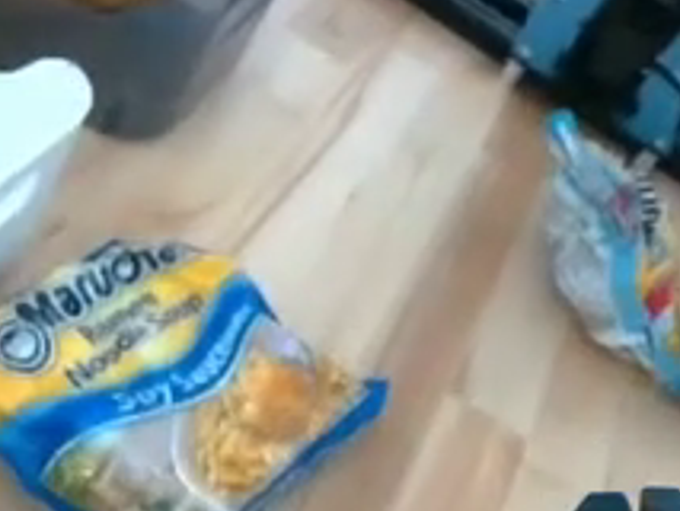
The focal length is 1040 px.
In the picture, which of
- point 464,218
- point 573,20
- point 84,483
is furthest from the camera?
point 573,20

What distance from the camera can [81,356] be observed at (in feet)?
1.240

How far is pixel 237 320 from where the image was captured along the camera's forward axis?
41.9cm

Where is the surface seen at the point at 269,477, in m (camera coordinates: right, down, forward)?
(-0.024, 0.080, 0.376)

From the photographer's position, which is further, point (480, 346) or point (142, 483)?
point (480, 346)

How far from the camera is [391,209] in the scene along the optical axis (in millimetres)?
562

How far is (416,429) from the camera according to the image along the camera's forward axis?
46.1 centimetres

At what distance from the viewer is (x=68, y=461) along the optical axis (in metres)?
0.352

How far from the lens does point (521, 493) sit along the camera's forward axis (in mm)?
459

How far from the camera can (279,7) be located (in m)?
0.645

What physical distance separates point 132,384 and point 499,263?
0.835ft

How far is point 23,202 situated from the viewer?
1.268 feet

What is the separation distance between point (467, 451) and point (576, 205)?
15.8 centimetres

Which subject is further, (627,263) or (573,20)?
(573,20)

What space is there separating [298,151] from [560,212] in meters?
0.142

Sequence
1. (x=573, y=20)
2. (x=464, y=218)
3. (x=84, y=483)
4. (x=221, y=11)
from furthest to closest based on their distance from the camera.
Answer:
(x=573, y=20), (x=464, y=218), (x=221, y=11), (x=84, y=483)

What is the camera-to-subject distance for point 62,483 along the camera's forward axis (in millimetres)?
348

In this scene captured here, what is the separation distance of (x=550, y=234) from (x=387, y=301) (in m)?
0.114

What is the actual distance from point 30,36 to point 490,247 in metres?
0.246

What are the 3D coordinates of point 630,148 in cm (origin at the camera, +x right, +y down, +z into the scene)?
(20.0, -7.4, 70.2)

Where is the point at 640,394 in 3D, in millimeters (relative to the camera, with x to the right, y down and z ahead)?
(163, 75, 542)

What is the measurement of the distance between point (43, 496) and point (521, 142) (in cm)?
41.3
